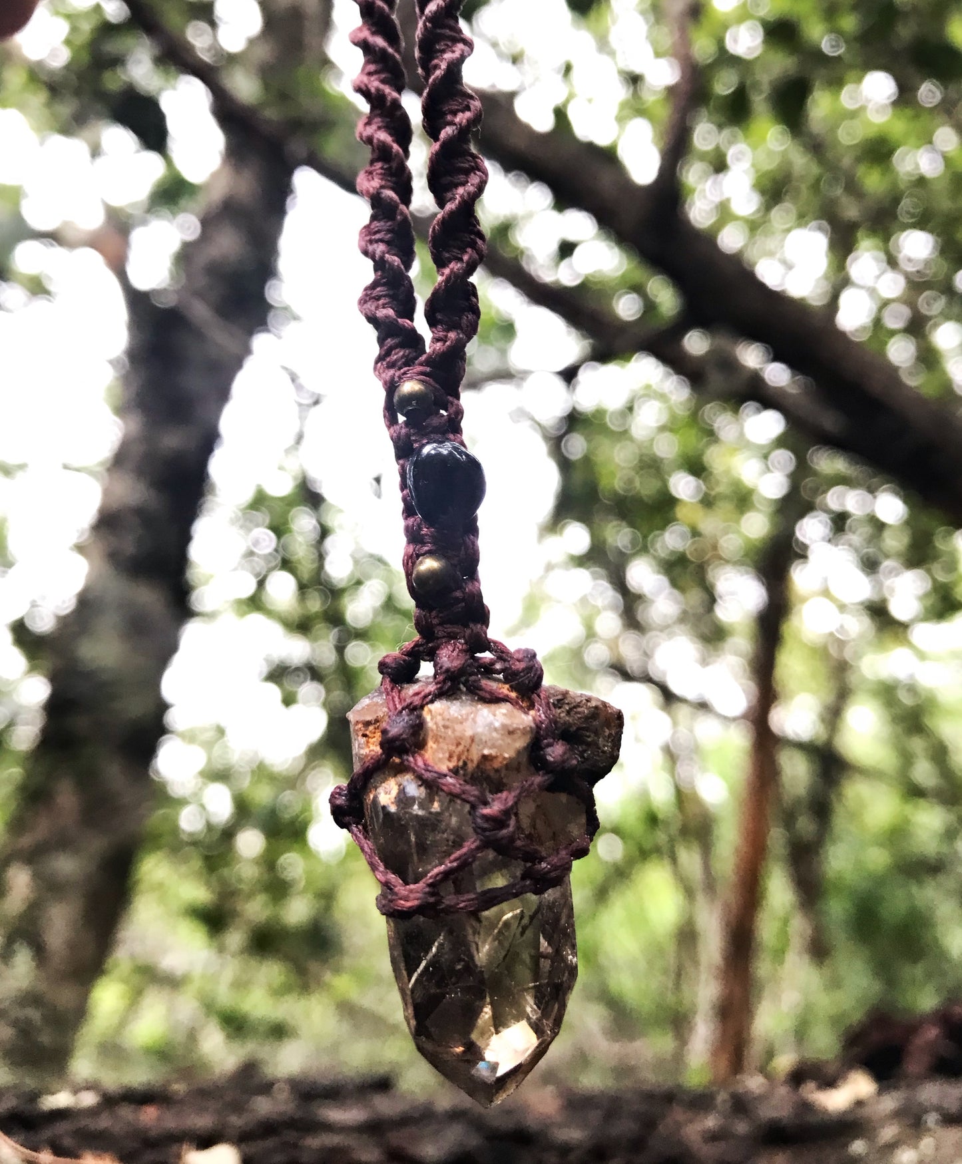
Can u tell how long the hanging pendant is
about 1.5 inches

